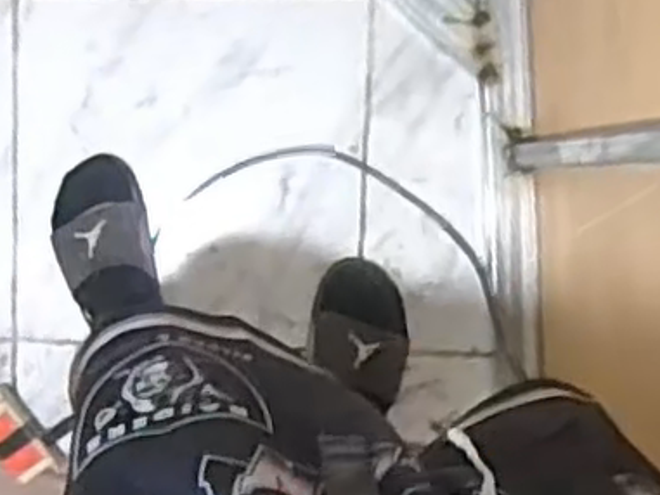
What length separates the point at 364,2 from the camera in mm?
1190

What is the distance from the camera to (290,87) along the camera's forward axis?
121.0 cm

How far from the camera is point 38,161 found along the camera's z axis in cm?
119.2

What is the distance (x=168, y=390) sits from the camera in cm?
62.9

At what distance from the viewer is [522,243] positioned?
1.199 meters

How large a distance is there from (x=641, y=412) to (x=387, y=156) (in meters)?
0.464

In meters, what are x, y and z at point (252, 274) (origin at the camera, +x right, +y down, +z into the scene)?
(-0.087, 0.030, 1.212)

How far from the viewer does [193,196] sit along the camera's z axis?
3.985 feet

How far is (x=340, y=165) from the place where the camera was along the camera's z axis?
1.214 meters

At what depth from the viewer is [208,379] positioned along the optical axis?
63.9 centimetres

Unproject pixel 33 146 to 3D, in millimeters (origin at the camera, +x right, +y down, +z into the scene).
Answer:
(-327, -113, 1192)

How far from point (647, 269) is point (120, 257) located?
0.554m

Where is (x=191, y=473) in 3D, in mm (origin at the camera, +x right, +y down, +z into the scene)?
(-66, 108, 519)

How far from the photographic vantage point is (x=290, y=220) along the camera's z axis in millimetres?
1215
